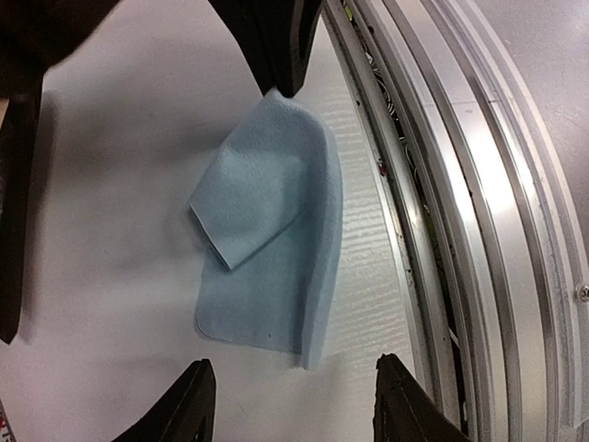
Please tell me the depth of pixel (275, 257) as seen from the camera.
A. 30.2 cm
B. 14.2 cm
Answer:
B.
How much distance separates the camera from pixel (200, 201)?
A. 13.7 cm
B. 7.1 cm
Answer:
A.
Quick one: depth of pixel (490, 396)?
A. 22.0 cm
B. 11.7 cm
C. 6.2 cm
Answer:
B.
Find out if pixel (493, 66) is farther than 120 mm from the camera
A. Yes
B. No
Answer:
A.
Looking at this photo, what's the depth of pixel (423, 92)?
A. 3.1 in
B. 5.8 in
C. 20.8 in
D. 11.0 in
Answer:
B.
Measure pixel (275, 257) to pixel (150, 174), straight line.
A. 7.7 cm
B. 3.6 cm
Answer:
A.
